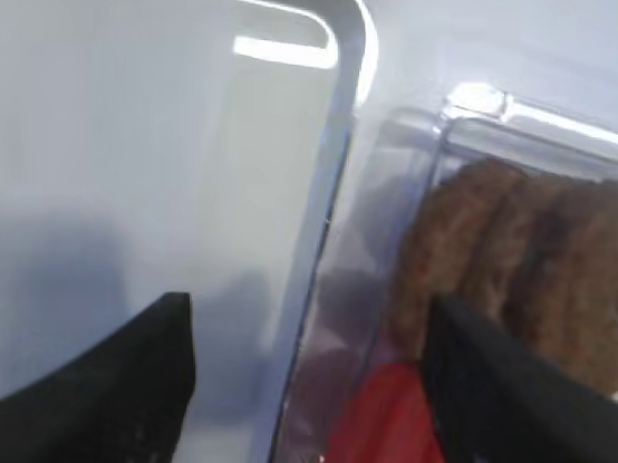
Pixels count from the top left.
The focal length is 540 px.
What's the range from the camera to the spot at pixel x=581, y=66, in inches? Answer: 9.3
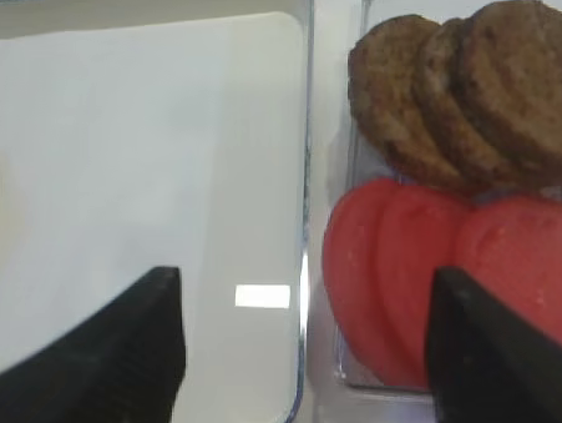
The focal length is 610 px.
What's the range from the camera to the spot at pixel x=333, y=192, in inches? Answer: 12.1
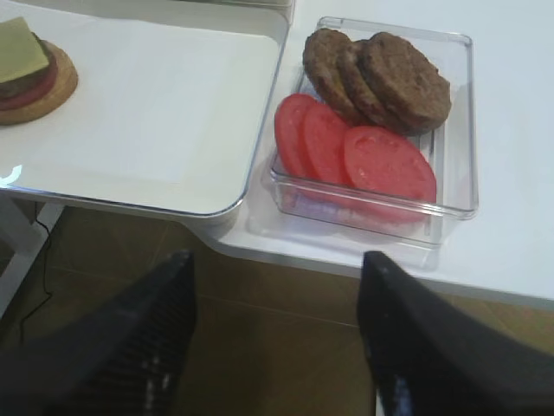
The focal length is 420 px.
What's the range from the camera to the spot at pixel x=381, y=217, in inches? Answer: 11.5
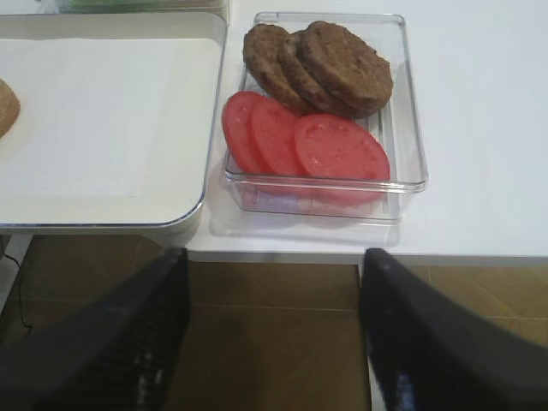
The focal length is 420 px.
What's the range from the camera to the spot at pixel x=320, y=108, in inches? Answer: 13.2
